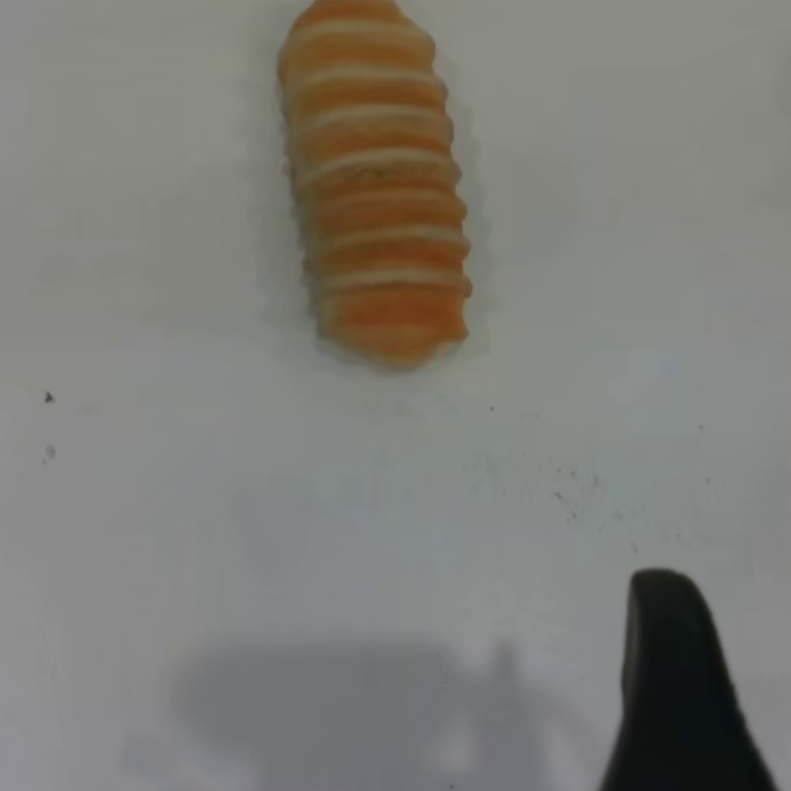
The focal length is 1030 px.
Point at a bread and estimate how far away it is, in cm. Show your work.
Position in the image: (373, 182)
Opposite edges: (291, 194), (457, 168)
Apparent size = sqrt((457 - 291)^2 + (194 - 168)^2) = 168 px
True size: about 5.8 cm
Distance from the camera = focal length * true size / apparent size = 1030 * 5.8 / 168 = 35.6 cm
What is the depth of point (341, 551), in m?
0.355
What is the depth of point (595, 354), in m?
0.391
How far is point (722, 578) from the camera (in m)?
0.369
